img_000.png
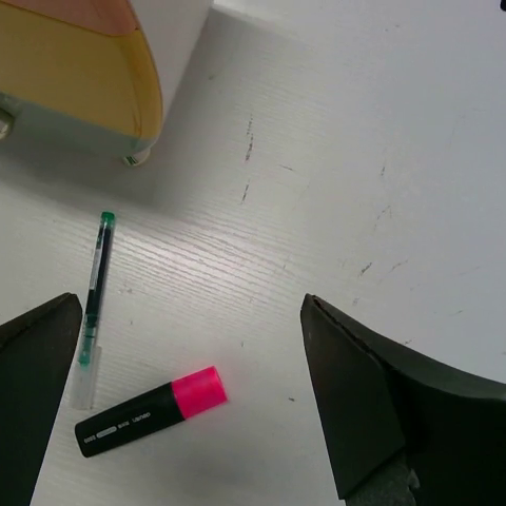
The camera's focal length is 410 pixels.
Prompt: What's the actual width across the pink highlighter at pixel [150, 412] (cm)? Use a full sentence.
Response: Width-wise, the pink highlighter at pixel [150, 412] comes in at 2.7 cm.

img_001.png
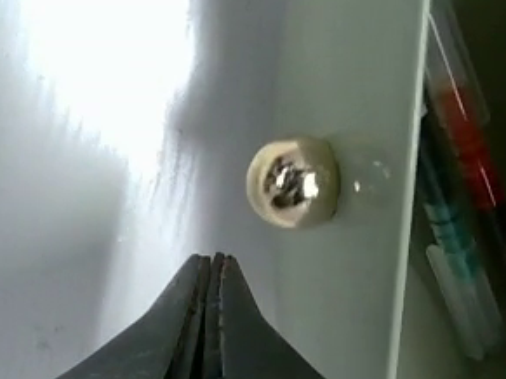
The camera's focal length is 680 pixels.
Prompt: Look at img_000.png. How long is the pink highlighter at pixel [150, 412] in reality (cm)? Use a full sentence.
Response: The span of the pink highlighter at pixel [150, 412] along its longest direction is 10.6 cm.

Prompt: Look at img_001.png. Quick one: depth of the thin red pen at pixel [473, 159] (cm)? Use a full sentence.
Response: The thin red pen at pixel [473, 159] appears at a camera distance of 18.9 cm.

